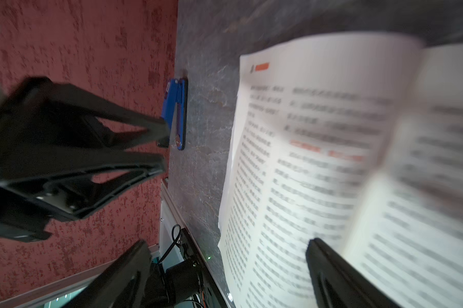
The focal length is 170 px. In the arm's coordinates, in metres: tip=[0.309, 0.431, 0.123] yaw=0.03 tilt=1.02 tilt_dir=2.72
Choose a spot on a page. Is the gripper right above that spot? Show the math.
Page: pixel (412, 247)
Spot straight below the gripper: (326, 206)
Gap right in the picture: about 0.054 m
Gap up in the picture: about -0.009 m
Picture right, in the arm's axes = (cos(yaw), sin(yaw)) = (cos(0.03), sin(0.03)) = (1.000, 0.030)
Picture up, in the arm's axes = (-sin(yaw), cos(yaw)) = (-0.030, 1.000)
Move = gap right * picture right + gap up * picture up = 0.054 * (1.000, 0.030) + (-0.009) * (-0.030, 1.000) = (0.054, -0.007) m
New position = tip + move = (0.309, 0.431) + (0.054, -0.007) = (0.363, 0.424) m
Length of the move = sqrt(0.054^2 + (-0.007)^2) = 0.054 m
Lined up (within 0.02 m)? 0.054 >= 0.02, so no
